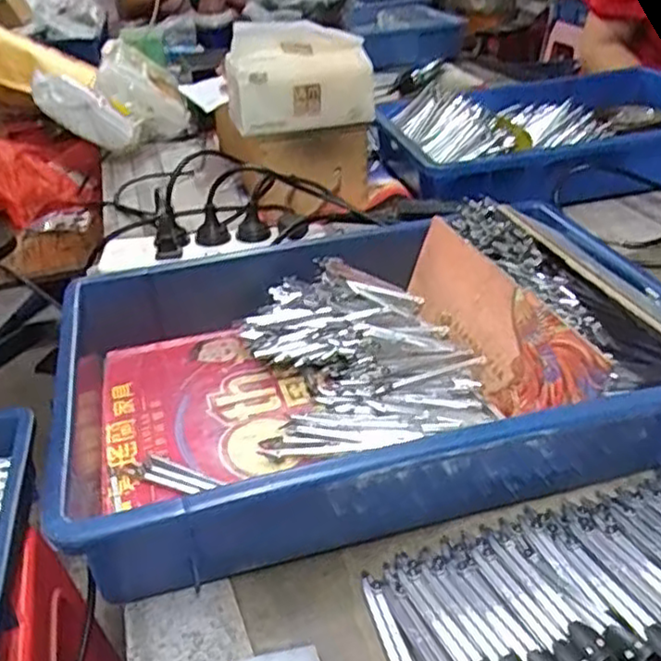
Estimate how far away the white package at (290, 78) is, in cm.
77.0
